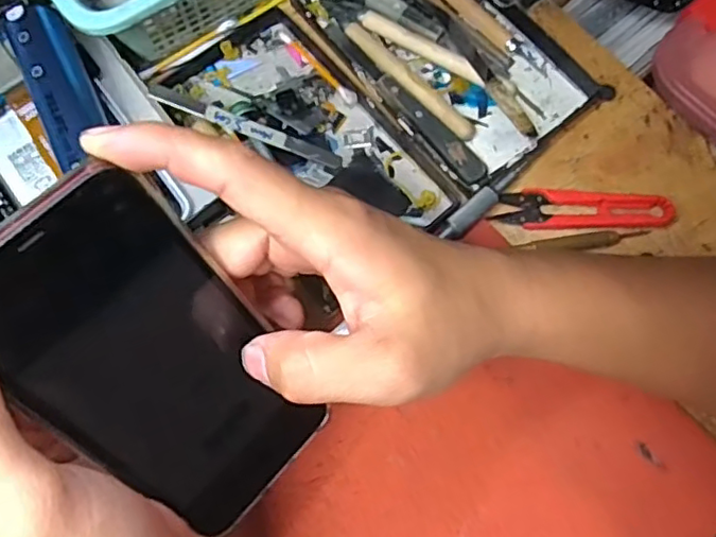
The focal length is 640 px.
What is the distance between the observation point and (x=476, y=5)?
1.265 ft

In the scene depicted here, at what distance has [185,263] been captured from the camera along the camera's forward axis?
0.767 ft

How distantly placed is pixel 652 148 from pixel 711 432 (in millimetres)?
160

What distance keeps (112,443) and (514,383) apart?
0.635ft

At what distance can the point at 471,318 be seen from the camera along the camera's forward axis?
0.243m

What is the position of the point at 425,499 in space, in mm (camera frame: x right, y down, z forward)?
(35, 113, 323)

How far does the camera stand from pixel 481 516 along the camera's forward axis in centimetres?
31.8

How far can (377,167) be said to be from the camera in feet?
1.226

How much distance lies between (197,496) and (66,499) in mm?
85

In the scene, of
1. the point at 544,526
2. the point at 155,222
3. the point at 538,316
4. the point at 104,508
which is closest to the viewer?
the point at 104,508

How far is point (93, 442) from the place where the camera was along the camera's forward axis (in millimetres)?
234

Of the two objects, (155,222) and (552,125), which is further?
(552,125)

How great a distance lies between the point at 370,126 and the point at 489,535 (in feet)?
0.755

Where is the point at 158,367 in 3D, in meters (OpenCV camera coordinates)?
(-0.072, 0.036, 0.242)

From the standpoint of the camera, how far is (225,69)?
39.2 cm

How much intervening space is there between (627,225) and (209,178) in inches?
9.57

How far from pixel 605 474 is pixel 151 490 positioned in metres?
0.211

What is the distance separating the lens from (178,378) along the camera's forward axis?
0.812ft

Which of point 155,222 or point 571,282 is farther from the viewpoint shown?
point 571,282

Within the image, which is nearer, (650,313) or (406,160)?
(650,313)

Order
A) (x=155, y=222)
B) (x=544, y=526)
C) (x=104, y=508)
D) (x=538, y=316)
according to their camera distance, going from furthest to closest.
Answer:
(x=544, y=526), (x=538, y=316), (x=155, y=222), (x=104, y=508)

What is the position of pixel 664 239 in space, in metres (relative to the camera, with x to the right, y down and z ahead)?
(0.174, -0.017, 0.351)

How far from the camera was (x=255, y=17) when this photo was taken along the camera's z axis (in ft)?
1.317
